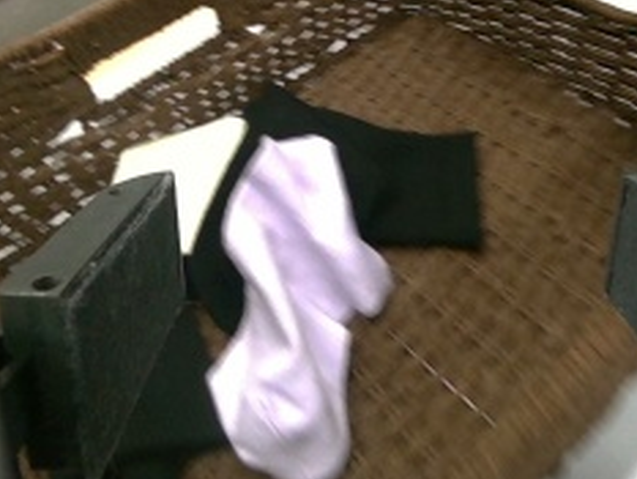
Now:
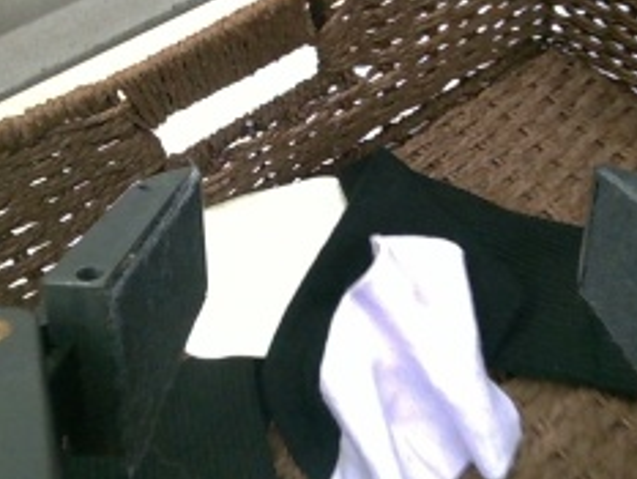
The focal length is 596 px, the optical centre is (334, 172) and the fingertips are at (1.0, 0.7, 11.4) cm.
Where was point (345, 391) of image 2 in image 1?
[248, 254]
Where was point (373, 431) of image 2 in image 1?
[271, 282]
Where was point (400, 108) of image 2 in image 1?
[294, 64]
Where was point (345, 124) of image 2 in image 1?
[246, 75]
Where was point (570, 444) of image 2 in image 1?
[428, 287]
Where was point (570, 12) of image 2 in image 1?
out of view
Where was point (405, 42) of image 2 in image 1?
[289, 5]
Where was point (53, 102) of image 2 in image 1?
[0, 50]
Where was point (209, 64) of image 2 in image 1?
[126, 20]
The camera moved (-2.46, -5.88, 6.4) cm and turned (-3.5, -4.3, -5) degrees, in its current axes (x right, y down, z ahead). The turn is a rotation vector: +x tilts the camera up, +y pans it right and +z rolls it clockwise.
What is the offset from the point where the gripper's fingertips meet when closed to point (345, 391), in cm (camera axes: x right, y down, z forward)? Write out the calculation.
Match in image 1: (248, 254)
Lens distortion: small
Without the rotation = (248, 254) rotated by (3.5, 4.3, 5) degrees = (288, 211)
Disparity in y = 211 − 391 = -180 px
Pixels from centre = 211 − 172 = 39 px
Depth = (focal length × move down − pixels from centre × move ahead) ÷ disparity = (596 × (-5.88) − 39 × 6.4) ÷ (-180) = (-3504.48 − 249.6) ÷ (-180) = -3754.08 ÷ (-180) = 20.9 cm
Right of the camera = (x − centre x) × depth ÷ focal length = (345 − 334) × 20.9 ÷ 596 = 0.4 cm
Down from the camera = (y − centre y) × depth ÷ focal length = (391 − 172) × 20.9 ÷ 596 = 7.7 cm
Offset = (right, down, depth) − fingertips = (0.4, 7.7, 20.9) − (1.0, 0.7, 11.4) = (-0.6, 7.0, 9.5) cm
Would closing now pinch that exact spot? no
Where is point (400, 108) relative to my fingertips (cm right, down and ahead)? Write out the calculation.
Match in image 1: (294, 64)
Lens distortion: small
Without the rotation = (294, 64) rotated by (3.5, 4.3, 5) degrees = (350, 25)
Disparity in y = 25 − 108 = -83 px
Pixels from centre = 25 − 172 = -147 px
Depth = (focal length × move down − pixels from centre × move ahead) ÷ disparity = (596 × (-5.88) − (-147) × 6.4) ÷ (-83) = (-3504.48 − (-940.8)) ÷ (-83) = -2563.68 ÷ (-83) = 30.9 cm
Right of the camera = (x − centre x) × depth ÷ focal length = (400 − 334) × 30.9 ÷ 596 = 3.4 cm
Down from the camera = (y − centre y) × depth ÷ focal length = (108 − 172) × 30.9 ÷ 596 = -3.3 cm
Offset = (right, down, depth) − fingertips = (3.4, -3.3, 30.9) − (1.0, 0.7, 11.4) = (2.4, -4.0, 19.5) cm
Would closing now pinch that exact spot? no
